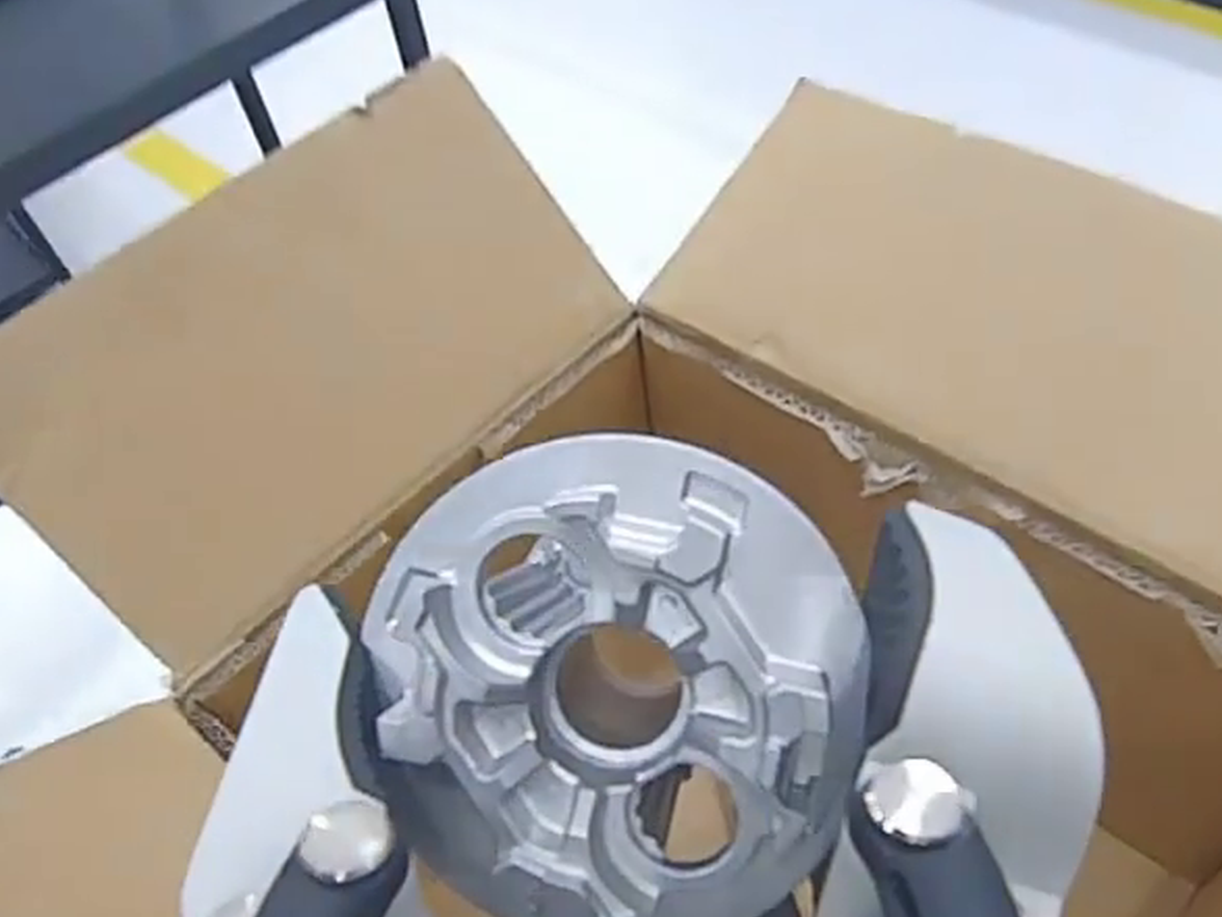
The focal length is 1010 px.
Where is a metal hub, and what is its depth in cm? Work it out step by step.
Pixel: (543, 745)
Edge pixels: (379, 721), (868, 661)
Size in the image = sqrt((868 - 379)^2 + (721 - 661)^2) = 493 px
True size: about 5.2 cm
Distance = focal length * true size / size in the image = 1010 * 5.2 / 493 = 10.7 cm
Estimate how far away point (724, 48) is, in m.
1.94
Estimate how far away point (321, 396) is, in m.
0.36
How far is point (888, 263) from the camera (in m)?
0.38
